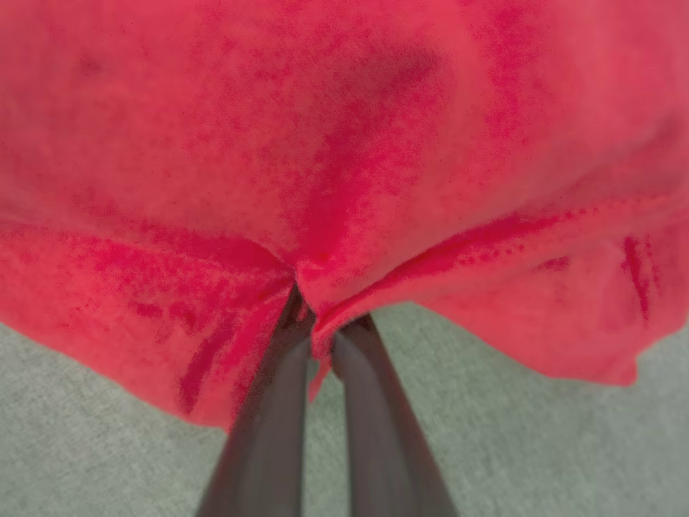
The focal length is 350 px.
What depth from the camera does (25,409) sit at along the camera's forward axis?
97 mm

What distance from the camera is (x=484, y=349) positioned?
111 millimetres

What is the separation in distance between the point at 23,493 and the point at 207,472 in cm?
6.3

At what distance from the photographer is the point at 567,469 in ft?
0.43

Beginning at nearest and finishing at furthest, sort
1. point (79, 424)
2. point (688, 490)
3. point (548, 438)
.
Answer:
point (79, 424) → point (548, 438) → point (688, 490)

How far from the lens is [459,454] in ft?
0.40

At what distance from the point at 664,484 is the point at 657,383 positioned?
0.167ft

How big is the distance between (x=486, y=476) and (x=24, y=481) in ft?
0.51

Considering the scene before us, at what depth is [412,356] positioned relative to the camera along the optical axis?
11.0 cm

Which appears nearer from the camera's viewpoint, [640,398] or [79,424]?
[79,424]

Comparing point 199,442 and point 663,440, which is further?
point 663,440

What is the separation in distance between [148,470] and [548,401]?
135 mm

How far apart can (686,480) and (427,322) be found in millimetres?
147

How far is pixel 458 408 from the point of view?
118 mm

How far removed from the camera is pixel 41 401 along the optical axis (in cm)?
9.7

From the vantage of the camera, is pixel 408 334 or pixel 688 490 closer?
pixel 408 334

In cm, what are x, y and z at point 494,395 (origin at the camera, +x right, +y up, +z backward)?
(5.0, -4.5, -12.0)

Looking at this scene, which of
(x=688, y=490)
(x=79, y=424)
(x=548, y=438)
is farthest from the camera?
(x=688, y=490)

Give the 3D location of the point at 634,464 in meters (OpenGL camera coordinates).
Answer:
(0.114, -0.081, -0.140)

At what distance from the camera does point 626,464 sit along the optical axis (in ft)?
0.45

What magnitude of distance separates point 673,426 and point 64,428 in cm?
22.1

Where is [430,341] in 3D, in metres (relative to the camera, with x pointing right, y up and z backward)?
(0.026, -0.025, -0.110)
